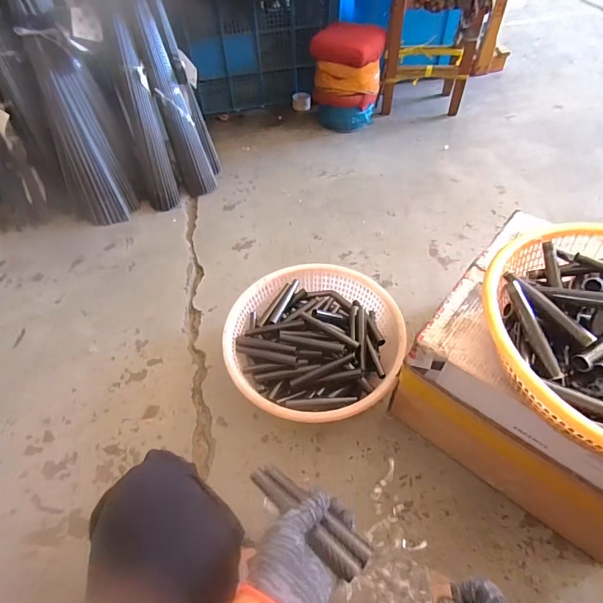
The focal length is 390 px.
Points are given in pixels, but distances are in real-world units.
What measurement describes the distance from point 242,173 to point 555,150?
1.167 m

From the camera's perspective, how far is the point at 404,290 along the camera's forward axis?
3.588 feet

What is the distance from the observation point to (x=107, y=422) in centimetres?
89.1

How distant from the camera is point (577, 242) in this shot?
660 millimetres

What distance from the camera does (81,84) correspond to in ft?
3.799

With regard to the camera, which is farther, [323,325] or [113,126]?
[113,126]

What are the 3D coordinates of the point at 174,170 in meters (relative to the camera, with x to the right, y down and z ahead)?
(-0.436, -0.447, 1.334)

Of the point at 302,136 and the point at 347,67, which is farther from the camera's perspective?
the point at 302,136

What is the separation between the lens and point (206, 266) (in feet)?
3.854

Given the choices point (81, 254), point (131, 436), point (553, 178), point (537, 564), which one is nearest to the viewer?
point (537, 564)

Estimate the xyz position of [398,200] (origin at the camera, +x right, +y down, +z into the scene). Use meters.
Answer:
(0.334, -0.348, 1.341)

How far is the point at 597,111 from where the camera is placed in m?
1.577

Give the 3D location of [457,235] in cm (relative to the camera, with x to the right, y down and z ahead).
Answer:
(48.8, -20.6, 121.9)

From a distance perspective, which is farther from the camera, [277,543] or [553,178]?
[553,178]

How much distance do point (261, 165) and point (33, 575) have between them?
1320mm

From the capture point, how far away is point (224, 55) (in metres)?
1.534

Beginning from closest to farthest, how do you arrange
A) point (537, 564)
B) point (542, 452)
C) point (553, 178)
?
point (542, 452)
point (537, 564)
point (553, 178)

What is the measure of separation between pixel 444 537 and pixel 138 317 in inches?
35.14

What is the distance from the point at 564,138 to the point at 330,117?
89.1 cm

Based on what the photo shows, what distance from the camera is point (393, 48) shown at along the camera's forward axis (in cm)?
147.4

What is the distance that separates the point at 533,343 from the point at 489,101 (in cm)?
155.8

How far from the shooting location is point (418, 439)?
2.804 ft

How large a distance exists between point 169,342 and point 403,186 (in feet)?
3.110
